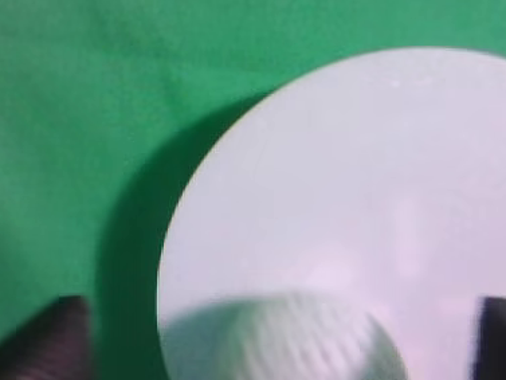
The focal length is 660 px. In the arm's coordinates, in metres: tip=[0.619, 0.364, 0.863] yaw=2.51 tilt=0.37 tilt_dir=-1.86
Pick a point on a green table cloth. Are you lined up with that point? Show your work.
Green table cloth: at (61, 34)
Where the gripper would land: (308, 295)
Offset right in the picture ≈ -0.069 m
Offset up in the picture ≈ 0.069 m
Picture right, in the arm's axes = (cos(yaw), sin(yaw)) = (cos(2.51), sin(2.51)) = (-0.807, 0.590)
Picture up, in the arm's axes = (-sin(yaw), cos(yaw)) = (-0.590, -0.807)
Move = offset right * picture right + offset up * picture up = -0.069 * (-0.807, 0.590) + 0.069 * (-0.590, -0.807) = (0.015, -0.096) m
Target = tip + move = (0.619, 0.364) + (0.015, -0.096) = (0.634, 0.268) m
Distance to move = sqrt(0.015^2 + (-0.096)^2) = 0.097 m
Lined up (within 0.02 m)? 0.097 >= 0.02, so no
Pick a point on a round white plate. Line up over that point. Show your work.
Round white plate: at (410, 183)
Where the gripper would land: (308, 295)
Offset right in the picture ≈ 0.025 m
Offset up in the picture ≈ 0.029 m
Picture right, in the arm's axes = (cos(yaw), sin(yaw)) = (cos(2.51), sin(2.51)) = (-0.807, 0.590)
Picture up, in the arm's axes = (-sin(yaw), cos(yaw)) = (-0.590, -0.807)
Move = offset right * picture right + offset up * picture up = 0.025 * (-0.807, 0.590) + 0.029 * (-0.590, -0.807) = (-0.037, -0.009) m
Target = tip + move = (0.619, 0.364) + (-0.037, -0.009) = (0.582, 0.355) m
Distance to move = sqrt((-0.037)^2 + (-0.009)^2) = 0.038 m
Lined up before moving (within 0.02 m)? 0.038 >= 0.02, so no
